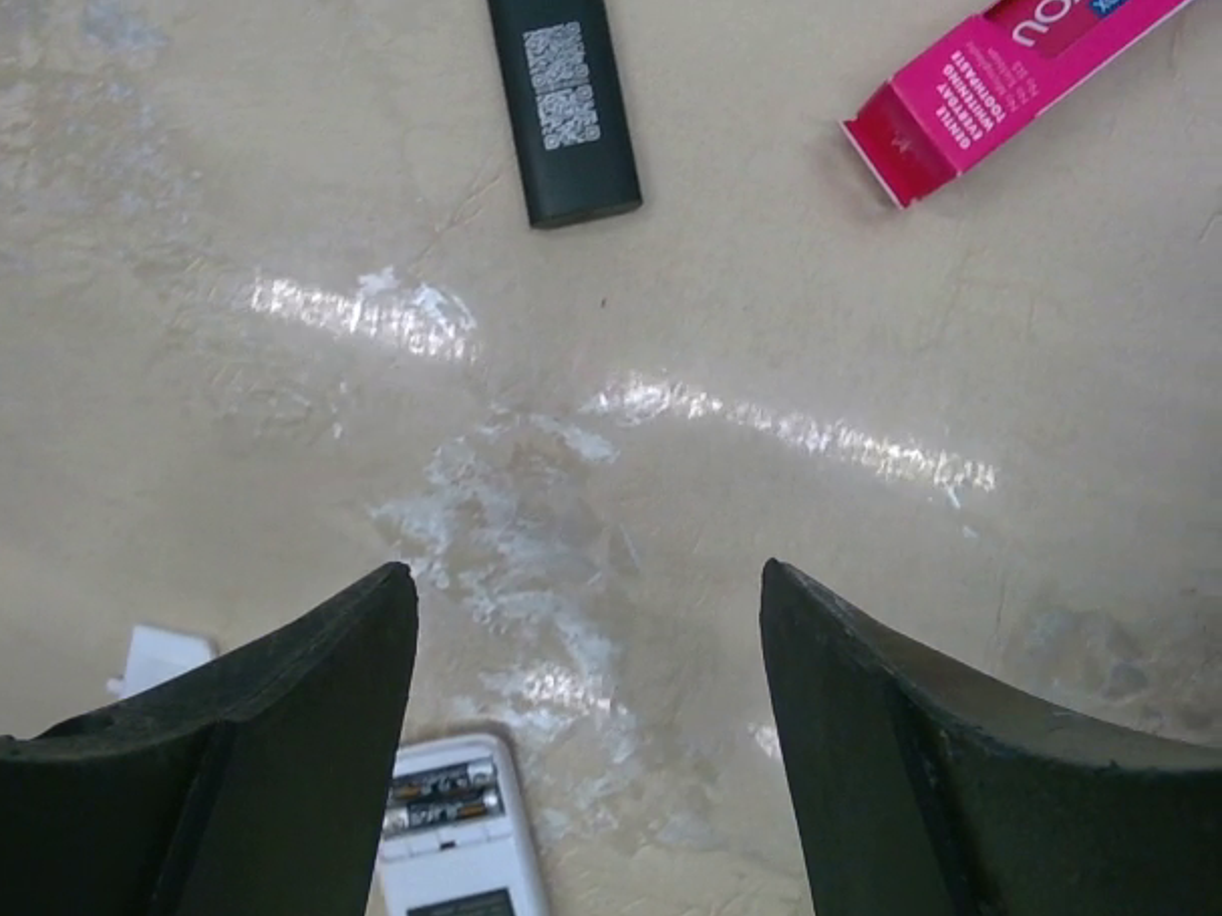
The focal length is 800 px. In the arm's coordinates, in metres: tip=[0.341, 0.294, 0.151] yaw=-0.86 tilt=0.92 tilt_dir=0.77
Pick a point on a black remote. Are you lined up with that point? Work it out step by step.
Black remote: pixel (566, 109)
Where the gripper would land if it went straight down: (615, 550)
Offset right in the image ≈ -0.016 m
Offset up in the image ≈ 0.147 m
Image right, in the arm's axes = (cos(yaw), sin(yaw)) = (cos(-0.86), sin(-0.86)) = (0.652, -0.758)
Image up, in the arm's axes = (-sin(yaw), cos(yaw)) = (0.758, 0.652)
Move = offset right × image right + offset up × image up = -0.016 × (0.652, -0.758) + 0.147 × (0.758, 0.652) = (0.101, 0.108) m
Goal = tip + move = (0.341, 0.294) + (0.101, 0.108) = (0.442, 0.402) m
Length of the move = √(0.101² + 0.108²) = 0.148 m
Lined up (within 0.02 m)? 0.148 ≥ 0.02, so no
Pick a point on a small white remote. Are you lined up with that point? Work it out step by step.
Small white remote: pixel (460, 864)
Where the gripper would land if it went straight down: (615, 550)
Offset right in the image ≈ -0.053 m
Offset up in the image ≈ -0.109 m
Image right, in the arm's axes = (cos(yaw), sin(yaw)) = (cos(-0.86), sin(-0.86)) = (0.652, -0.758)
Image up, in the arm's axes = (-sin(yaw), cos(yaw)) = (0.758, 0.652)
Move = offset right × image right + offset up × image up = -0.053 × (0.652, -0.758) + (-0.109) × (0.758, 0.652) = (-0.117, -0.031) m
Goal = tip + move = (0.341, 0.294) + (-0.117, -0.031) = (0.224, 0.263) m
Length of the move = √((-0.117)² + (-0.031)²) = 0.121 m
Lined up (within 0.02 m)? 0.121 ≥ 0.02, so no
